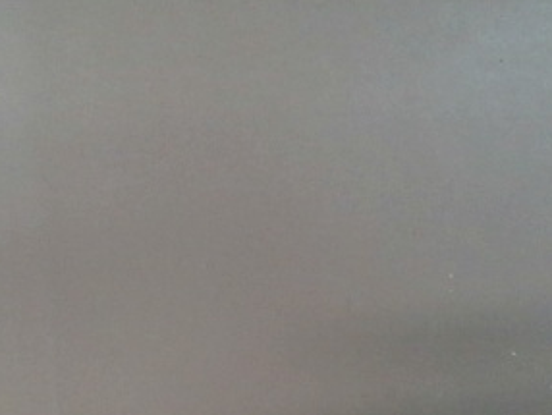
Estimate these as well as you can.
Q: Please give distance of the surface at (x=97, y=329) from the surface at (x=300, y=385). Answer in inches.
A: 6.3 inches.
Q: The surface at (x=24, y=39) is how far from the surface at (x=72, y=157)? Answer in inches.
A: 3.5 inches.
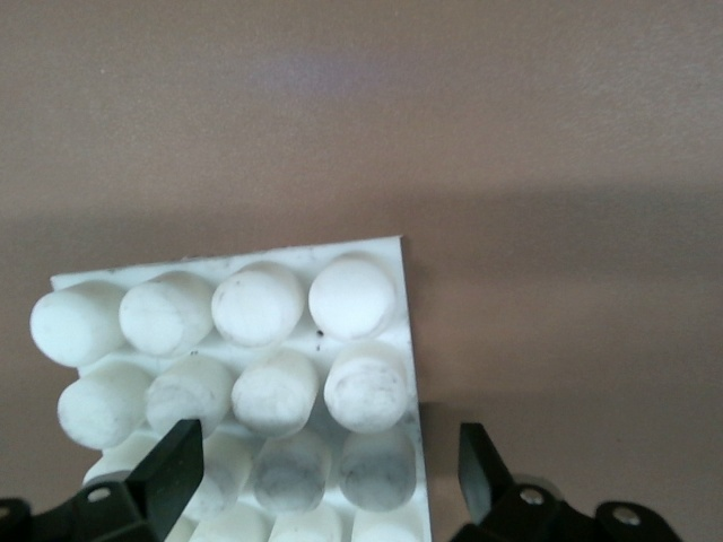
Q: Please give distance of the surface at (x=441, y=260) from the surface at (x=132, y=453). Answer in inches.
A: 5.3 inches.
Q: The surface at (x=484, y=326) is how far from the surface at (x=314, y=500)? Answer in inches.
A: 3.3 inches.
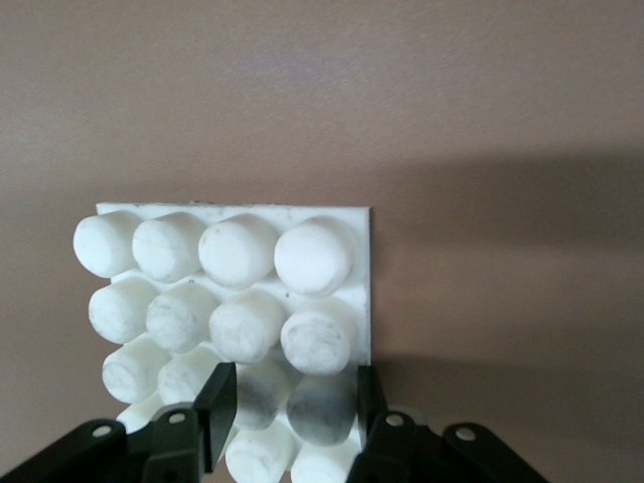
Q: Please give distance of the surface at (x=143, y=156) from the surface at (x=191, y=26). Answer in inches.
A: 2.2 inches.
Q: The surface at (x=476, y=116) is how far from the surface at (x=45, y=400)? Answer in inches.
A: 11.0 inches.
